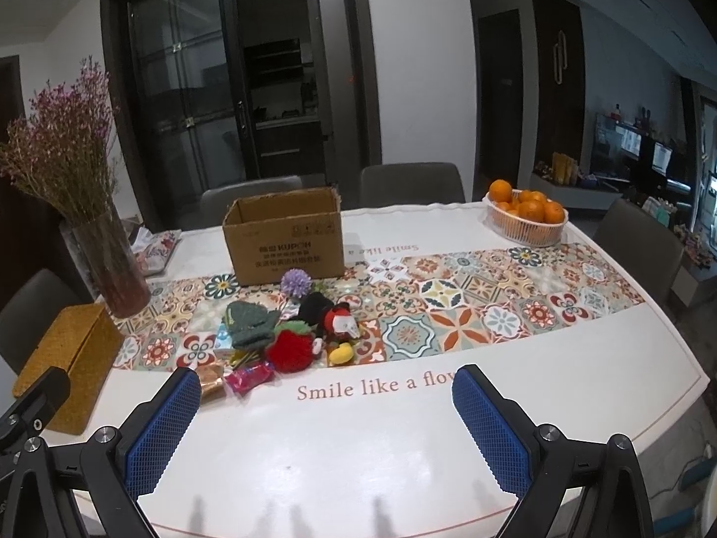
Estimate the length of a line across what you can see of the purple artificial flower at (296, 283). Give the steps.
True size ≈ 5.8 cm
Opposite edges: (281, 280), (311, 286)
Size in the image = √((311 − 281)² + (286 − 280)²) = 31 px
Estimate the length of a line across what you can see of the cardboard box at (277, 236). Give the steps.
True size ≈ 22.8 cm
Opposite edges: (226, 242), (341, 230)
Size in the image = √((341 − 226)² + (242 − 230)²) = 116 px
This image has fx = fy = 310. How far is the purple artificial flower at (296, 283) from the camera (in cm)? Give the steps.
Depth = focal length × true size / size in the image = 310 × 5.8 / 31 = 58.0 cm
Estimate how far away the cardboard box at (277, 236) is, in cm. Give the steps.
Depth = focal length × true size / size in the image = 310 × 22.8 / 116 = 60.9 cm
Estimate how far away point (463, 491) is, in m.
0.27
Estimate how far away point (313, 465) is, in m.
0.33
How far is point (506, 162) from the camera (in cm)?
261.8
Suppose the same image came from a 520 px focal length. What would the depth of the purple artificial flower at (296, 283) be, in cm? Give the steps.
Depth = focal length × true size / size in the image = 520 × 5.8 / 31 = 97.3 cm
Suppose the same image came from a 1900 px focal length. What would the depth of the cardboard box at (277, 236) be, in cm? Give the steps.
Depth = focal length × true size / size in the image = 1900 × 22.8 / 116 = 373.4 cm
